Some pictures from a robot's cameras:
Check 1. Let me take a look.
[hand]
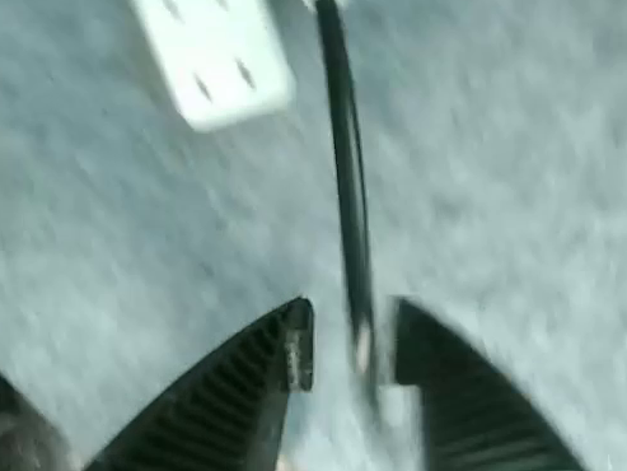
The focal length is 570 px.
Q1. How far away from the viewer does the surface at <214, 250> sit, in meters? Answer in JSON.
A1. {"answer_m": 0.191}

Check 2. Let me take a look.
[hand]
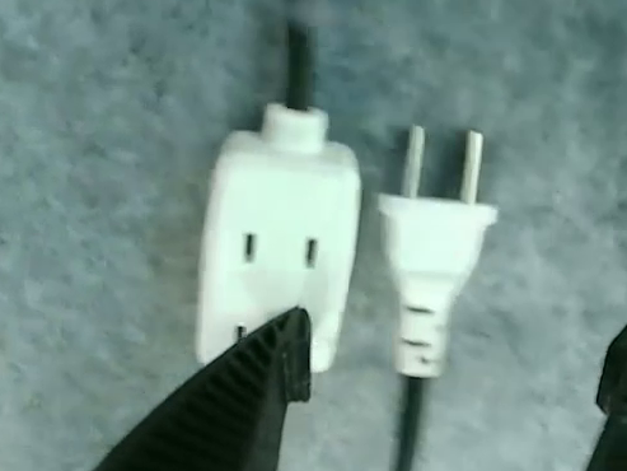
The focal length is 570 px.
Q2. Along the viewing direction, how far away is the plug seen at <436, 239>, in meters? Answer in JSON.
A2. {"answer_m": 0.117}

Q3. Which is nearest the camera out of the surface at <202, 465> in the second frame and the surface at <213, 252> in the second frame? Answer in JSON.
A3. {"answer": "surface at <202, 465> in the second frame"}

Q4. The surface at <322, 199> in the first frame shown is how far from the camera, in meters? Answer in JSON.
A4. {"answer_m": 0.180}

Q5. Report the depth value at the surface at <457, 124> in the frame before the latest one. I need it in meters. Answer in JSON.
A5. {"answer_m": 0.166}

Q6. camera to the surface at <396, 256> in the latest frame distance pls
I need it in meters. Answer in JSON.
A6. {"answer_m": 0.119}

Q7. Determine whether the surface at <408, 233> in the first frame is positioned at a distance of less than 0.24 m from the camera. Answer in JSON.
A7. {"answer": true}

